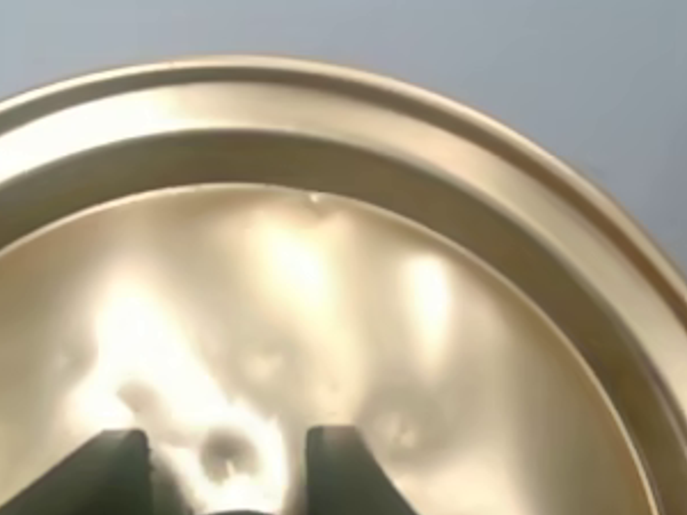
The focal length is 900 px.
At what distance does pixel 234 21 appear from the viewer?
35.4 cm

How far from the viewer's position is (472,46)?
1.311 feet

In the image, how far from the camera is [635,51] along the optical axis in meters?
0.438

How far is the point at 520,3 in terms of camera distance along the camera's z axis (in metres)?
0.406

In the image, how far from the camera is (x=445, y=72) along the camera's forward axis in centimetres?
39.6

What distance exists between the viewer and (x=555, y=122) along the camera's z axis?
42.5cm

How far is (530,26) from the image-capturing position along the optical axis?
41.0cm

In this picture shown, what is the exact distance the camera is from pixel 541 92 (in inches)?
16.49
